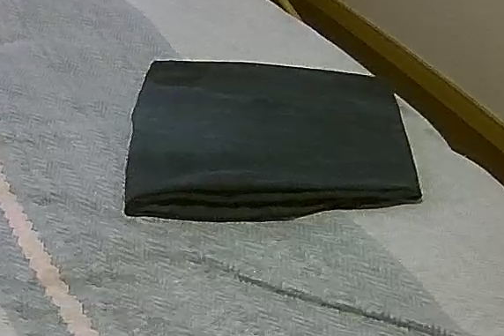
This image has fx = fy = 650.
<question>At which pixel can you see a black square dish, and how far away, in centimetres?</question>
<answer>I can't find the black square dish in this picture.</answer>
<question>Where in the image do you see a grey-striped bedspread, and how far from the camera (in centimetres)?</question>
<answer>[205, 331], 66.5 centimeters</answer>
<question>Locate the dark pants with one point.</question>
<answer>[271, 141]</answer>
